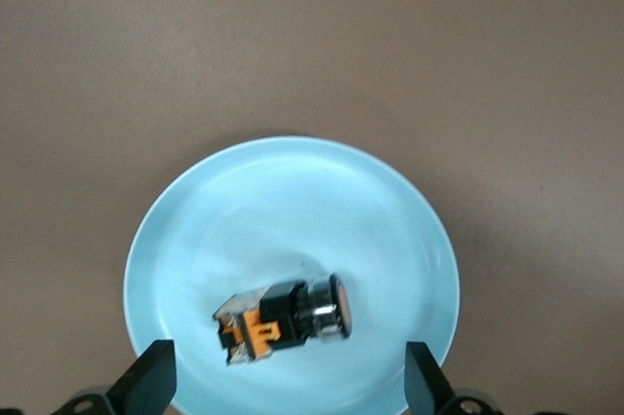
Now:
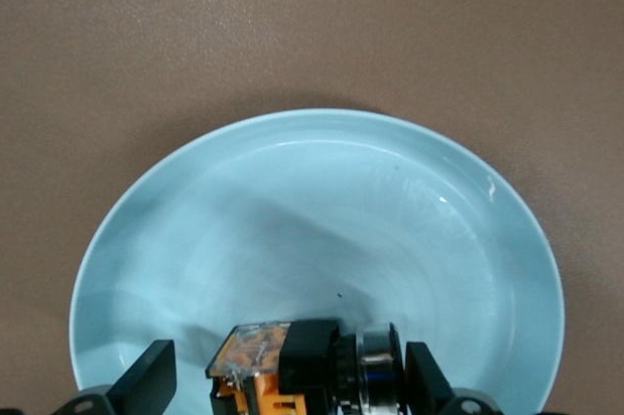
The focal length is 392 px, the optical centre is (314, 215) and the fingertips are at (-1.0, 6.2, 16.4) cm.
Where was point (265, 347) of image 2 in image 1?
[252, 300]
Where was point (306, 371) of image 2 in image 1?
[276, 307]
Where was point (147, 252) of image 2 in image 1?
[170, 246]
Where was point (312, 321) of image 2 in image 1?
[284, 283]
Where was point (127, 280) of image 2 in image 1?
[159, 267]
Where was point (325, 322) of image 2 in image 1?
[293, 282]
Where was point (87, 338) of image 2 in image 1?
[136, 307]
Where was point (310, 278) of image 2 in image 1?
[281, 253]
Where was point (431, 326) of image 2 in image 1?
[372, 280]
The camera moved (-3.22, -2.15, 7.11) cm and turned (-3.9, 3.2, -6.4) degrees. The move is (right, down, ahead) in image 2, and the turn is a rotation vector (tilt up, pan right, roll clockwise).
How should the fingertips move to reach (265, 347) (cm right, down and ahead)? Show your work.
Same point in image 1: (252, 300)
Lens distortion: small
Without the rotation = (252, 300) rotated by (3.9, -3.2, 6.4) degrees = (223, 265)
Disparity in y = 265 - 347 = -82 px
Pixels from centre = 265 - 215 = 50 px
Depth = (focal length * move down - pixels from centre * move ahead) / disparity = (392 * (-2.15) - 50 * 7.11) / (-82) = (-842.8 - 355.5) / (-82) = -1198.3 / (-82) = 14.6 cm
Right of the camera = (x - centre x) * depth / focal length = (265 - 314) * 14.6 / 392 = -1.8 cm
Down from the camera = (y - centre y) * depth / focal length = (347 - 215) * 14.6 / 392 = 4.9 cm
From the fingertips = (right, down, depth) - fingertips = (-1.8, 4.9, 14.6) - (-1.0, 6.2, 16.4) = (-0.8, -1.3, -1.8) cm
Between the fingers? maybe
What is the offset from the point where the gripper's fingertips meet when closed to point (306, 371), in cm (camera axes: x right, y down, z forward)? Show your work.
Same point in image 1: (276, 307)
Lens distortion: small
Without the rotation = (276, 307) rotated by (3.9, -3.2, 6.4) degrees = (246, 274)
Disparity in y = 274 - 371 = -97 px
Pixels from centre = 274 - 215 = 59 px
Depth = (focal length * move down - pixels from centre * move ahead) / disparity = (392 * (-2.15) - 59 * 7.11) / (-97) = (-842.8 - 419.49) / (-97) = -1262.29 / (-97) = 13.0 cm
Right of the camera = (x - centre x) * depth / focal length = (306 - 314) * 13.0 / 392 = -0.3 cm
Down from the camera = (y - centre y) * depth / focal length = (371 - 215) * 13.0 / 392 = 5.2 cm
From the fingertips = (right, down, depth) - fingertips = (-0.3, 5.2, 13.0) - (-1.0, 6.2, 16.4) = (0.7, -1.0, -3.4) cm
Between the fingers? maybe
